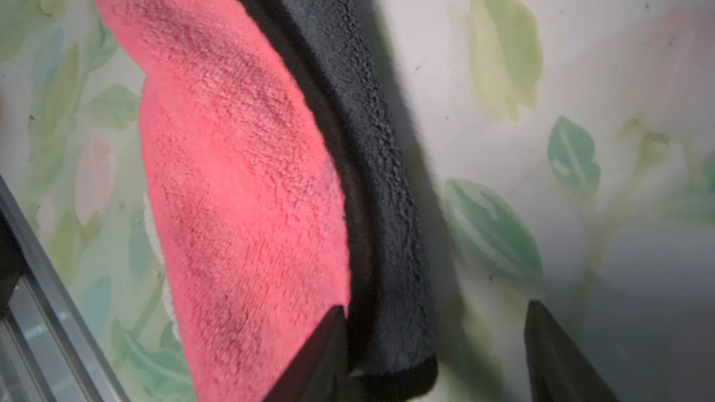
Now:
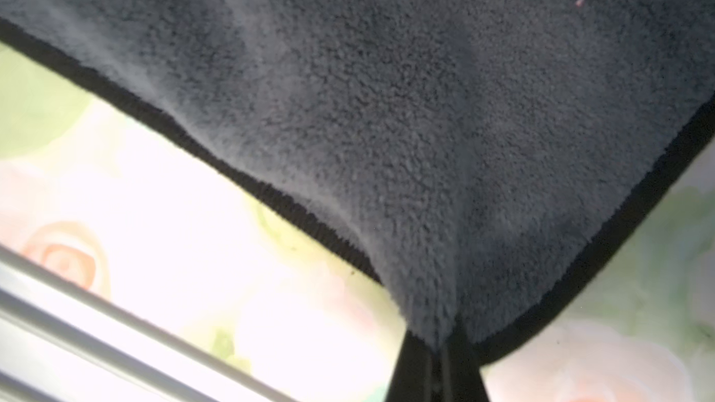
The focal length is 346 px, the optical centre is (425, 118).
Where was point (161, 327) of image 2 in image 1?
out of view
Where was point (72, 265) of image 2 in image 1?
out of view
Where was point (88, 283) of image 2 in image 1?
out of view
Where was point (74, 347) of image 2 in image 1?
out of view
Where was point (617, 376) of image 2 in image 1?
out of view
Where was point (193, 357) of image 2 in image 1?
out of view
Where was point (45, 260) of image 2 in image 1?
out of view
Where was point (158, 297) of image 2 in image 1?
out of view
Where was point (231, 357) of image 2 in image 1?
out of view
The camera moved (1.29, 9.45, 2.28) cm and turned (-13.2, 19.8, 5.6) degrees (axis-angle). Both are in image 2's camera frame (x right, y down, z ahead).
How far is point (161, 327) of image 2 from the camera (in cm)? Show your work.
Match in image 1: out of view, so can't triangulate
Depth by eye ≈ 11.9 cm
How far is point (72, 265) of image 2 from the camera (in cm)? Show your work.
Match in image 1: out of view, so can't triangulate
Depth by eye ≈ 11.6 cm
